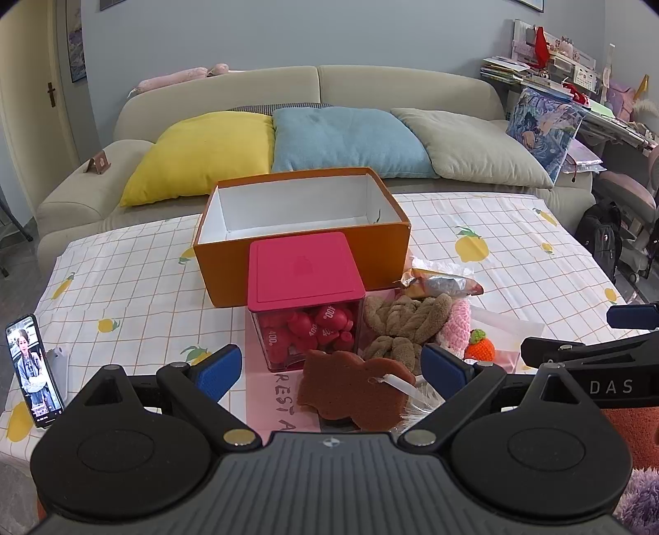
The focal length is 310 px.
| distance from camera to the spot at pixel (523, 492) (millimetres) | 37 |
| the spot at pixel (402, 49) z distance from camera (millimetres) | 1197 |
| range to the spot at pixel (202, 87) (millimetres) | 1073 |
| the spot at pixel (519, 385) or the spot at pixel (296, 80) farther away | spot at pixel (296, 80) |
